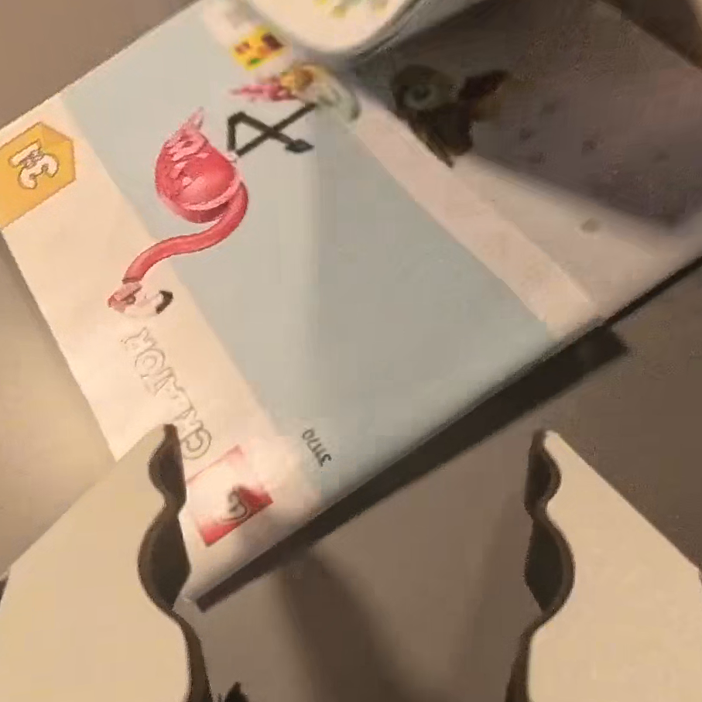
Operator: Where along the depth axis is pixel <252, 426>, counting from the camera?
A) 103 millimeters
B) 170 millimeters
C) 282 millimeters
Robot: B
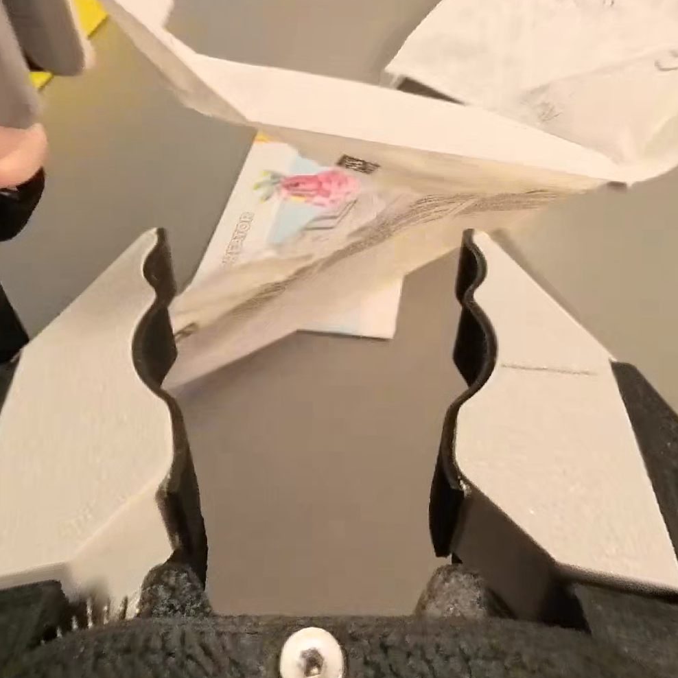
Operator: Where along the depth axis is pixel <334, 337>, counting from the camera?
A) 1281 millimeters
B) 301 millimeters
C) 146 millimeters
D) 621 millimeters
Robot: B
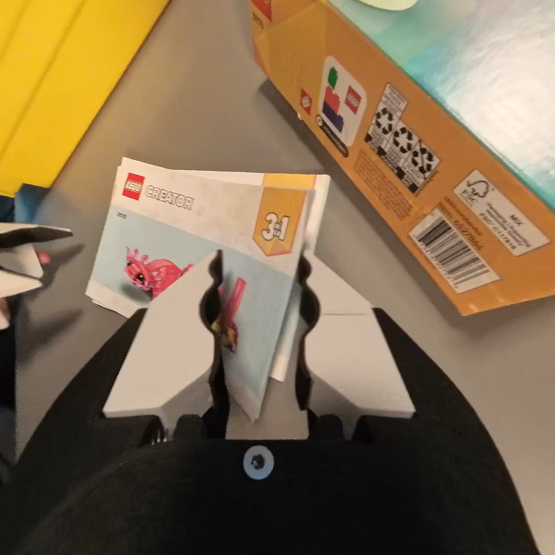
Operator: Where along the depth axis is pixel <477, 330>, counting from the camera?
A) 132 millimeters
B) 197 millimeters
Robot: A
